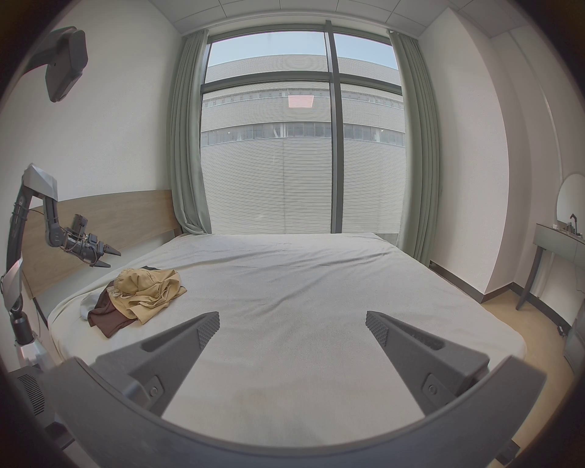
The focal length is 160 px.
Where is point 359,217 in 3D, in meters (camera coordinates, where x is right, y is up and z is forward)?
(0.669, 0.168, 1.481)

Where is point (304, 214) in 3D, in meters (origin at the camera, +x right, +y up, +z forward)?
(0.126, 0.202, 1.602)

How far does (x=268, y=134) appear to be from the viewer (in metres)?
1.386

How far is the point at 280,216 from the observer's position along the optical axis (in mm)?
1602

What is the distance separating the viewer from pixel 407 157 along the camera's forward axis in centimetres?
123.1

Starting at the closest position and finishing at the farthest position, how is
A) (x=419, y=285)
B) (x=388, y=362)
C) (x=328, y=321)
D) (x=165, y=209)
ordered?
(x=388, y=362) < (x=328, y=321) < (x=419, y=285) < (x=165, y=209)

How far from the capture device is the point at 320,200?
157.0 centimetres

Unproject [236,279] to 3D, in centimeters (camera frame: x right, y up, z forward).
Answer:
(-25.7, -20.7, 69.4)

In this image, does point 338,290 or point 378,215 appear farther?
point 378,215

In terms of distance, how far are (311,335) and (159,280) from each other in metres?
0.643

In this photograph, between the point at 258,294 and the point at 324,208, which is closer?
the point at 258,294

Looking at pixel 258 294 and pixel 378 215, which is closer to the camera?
pixel 258 294

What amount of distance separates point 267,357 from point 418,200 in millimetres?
1728

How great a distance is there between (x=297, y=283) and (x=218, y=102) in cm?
190.9

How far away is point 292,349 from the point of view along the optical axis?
1.160 ft

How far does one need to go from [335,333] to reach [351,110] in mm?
1782

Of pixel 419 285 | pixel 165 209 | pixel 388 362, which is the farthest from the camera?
pixel 165 209

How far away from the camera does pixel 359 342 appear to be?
35.2cm

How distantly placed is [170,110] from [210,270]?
1.716m

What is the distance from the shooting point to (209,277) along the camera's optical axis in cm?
69.9

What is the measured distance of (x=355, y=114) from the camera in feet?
4.113

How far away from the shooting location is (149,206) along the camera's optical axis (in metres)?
1.041

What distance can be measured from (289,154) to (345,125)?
617 millimetres
